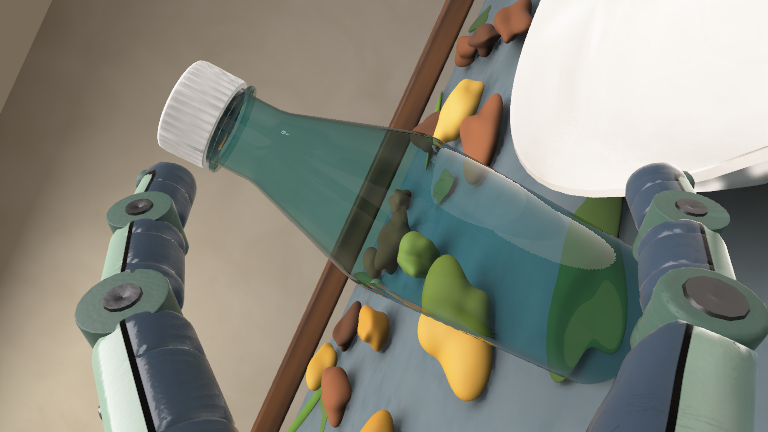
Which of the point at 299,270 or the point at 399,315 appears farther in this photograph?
the point at 299,270

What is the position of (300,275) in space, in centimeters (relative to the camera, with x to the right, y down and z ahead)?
(-46.5, 33.2, 245.6)

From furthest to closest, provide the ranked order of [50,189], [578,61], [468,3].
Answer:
[50,189] > [468,3] > [578,61]

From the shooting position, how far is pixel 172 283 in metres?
0.07

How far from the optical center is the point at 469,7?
3.376 feet

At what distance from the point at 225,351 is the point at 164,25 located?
5.819 ft

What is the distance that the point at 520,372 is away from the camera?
23.8cm

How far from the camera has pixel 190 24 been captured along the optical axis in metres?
2.33

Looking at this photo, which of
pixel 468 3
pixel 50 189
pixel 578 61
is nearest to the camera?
pixel 578 61

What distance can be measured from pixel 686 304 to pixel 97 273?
2.77m

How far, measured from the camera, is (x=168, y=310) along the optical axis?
0.06 meters

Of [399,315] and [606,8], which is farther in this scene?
[399,315]

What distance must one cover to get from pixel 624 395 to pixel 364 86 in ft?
8.25

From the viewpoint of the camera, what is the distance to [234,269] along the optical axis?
2.41 metres

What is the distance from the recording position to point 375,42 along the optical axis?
8.015 ft

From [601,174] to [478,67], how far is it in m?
0.62

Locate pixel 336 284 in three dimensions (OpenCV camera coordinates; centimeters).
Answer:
(-11.0, 15.9, 102.2)

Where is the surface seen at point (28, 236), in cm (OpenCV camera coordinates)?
(-184.6, 10.6, 228.9)

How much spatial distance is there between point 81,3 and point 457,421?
282.9 centimetres

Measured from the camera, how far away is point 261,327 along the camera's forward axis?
2.44 m

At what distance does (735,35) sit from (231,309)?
8.264ft

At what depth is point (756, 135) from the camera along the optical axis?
0.14 metres

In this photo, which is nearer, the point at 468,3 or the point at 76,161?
the point at 468,3
